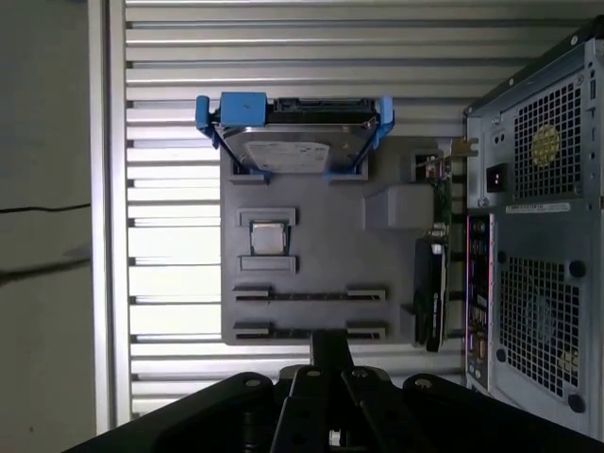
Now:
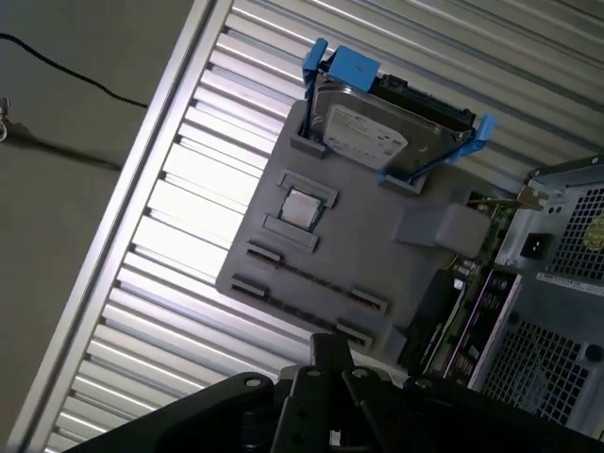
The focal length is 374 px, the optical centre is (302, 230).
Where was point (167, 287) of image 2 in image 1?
[180, 360]
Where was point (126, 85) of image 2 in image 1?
[79, 176]
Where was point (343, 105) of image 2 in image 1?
[253, 140]
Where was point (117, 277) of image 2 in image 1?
[131, 371]
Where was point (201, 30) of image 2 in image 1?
[108, 114]
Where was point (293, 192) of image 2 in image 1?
[254, 226]
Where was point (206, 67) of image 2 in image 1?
[127, 146]
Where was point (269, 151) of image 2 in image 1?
[217, 197]
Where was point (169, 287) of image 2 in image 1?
[182, 359]
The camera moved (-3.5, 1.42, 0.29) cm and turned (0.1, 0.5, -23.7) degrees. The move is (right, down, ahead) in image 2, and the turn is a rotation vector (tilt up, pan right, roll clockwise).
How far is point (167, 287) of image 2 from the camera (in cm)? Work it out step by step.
Match in image 1: (180, 360)
Lens distortion: small
With the camera's turn undone = (180, 360) rotated by (-0.1, -0.5, 23.7) degrees = (134, 300)
Parallax in x = 134 - 167 = -33 px
Pixels from centre = 134 - 302 = -168 px
Depth = (focal length · move right - pixels from centre · move ahead) / parallax = (374 · (-3.5) - (-168) · 0.29) / (-33) = (-1309 - (-48.72)) / (-33) = -1260.28 / (-33) = 38.2 cm
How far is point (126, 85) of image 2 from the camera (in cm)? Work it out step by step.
Match in image 1: (79, 176)
Lens distortion: small
With the camera's turn undone = (79, 176) rotated by (-0.1, -0.5, 23.7) degrees = (115, 90)
Parallax in x = 115 - 126 = -11 px
Pixels from centre = 115 - 302 = -187 px
Depth = (focal length · move right - pixels from centre · move ahead) / parallax = (374 · (-3.5) - (-187) · 0.29) / (-11) = (-1309 - (-54.23)) / (-11) = -1254.77 / (-11) = 114.1 cm
